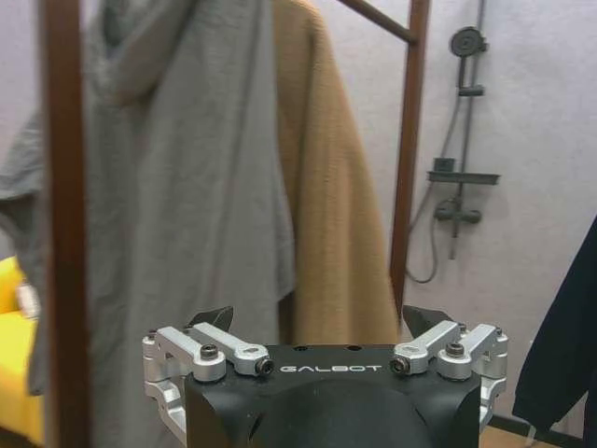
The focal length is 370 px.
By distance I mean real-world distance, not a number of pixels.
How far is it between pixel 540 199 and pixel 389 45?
954 mm

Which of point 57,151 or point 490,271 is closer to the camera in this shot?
point 57,151

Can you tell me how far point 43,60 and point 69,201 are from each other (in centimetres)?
14.1

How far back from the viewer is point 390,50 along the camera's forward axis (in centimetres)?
170.2

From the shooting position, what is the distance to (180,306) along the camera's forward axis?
36.0 centimetres

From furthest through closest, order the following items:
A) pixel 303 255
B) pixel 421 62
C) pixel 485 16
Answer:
pixel 485 16 → pixel 421 62 → pixel 303 255

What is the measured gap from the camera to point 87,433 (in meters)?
0.428

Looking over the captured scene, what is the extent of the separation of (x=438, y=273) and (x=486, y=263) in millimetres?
206

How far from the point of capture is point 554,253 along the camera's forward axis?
1.506 metres

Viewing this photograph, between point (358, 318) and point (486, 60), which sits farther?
point (486, 60)

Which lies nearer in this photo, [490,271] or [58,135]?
[58,135]

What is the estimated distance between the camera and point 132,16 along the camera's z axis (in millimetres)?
362

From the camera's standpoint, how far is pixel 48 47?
36.3 cm

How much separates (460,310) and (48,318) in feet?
5.403

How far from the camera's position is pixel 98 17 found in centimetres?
39.8

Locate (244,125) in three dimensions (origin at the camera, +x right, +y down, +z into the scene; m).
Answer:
(-0.049, -0.092, 0.324)

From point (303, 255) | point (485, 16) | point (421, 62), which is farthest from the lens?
point (485, 16)

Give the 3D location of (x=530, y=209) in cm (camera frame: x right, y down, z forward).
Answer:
(96.3, -8.4, 152.9)

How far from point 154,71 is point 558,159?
1.640 metres

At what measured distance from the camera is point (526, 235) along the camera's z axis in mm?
1543

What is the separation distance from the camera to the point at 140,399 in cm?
37.0

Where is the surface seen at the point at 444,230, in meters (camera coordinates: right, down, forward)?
(0.652, 0.003, 1.661)

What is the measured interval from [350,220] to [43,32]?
1.165 ft
